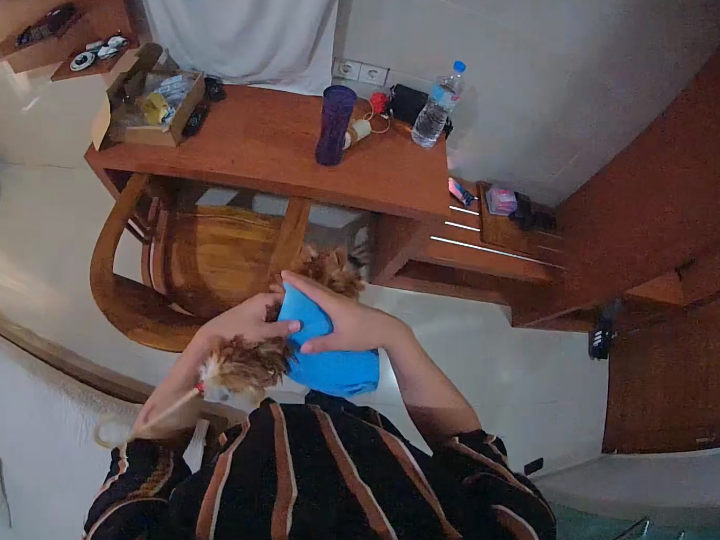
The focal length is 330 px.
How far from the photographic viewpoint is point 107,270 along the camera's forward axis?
2.014 feet

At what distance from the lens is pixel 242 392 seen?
36.1cm

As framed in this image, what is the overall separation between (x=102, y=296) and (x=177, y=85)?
0.653 metres

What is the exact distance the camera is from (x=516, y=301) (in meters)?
1.373

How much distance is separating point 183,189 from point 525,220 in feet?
4.560

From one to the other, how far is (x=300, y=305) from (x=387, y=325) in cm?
11.6

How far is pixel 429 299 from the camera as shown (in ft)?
4.904

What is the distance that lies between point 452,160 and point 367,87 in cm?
48.6

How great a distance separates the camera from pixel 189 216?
1.030 m

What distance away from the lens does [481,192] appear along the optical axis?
1.252 metres

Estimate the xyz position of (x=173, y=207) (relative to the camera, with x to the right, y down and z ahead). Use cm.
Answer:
(-66.4, -21.9, 100.6)

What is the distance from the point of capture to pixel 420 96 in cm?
91.0

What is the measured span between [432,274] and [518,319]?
0.585 m

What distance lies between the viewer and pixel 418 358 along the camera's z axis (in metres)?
0.414

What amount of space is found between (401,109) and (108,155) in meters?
0.958

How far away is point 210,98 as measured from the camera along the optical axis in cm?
83.0

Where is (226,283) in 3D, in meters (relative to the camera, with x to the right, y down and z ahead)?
(-0.448, 0.051, 1.030)

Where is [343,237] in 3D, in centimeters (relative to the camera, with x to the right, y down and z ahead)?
(-7.5, -15.0, 148.3)
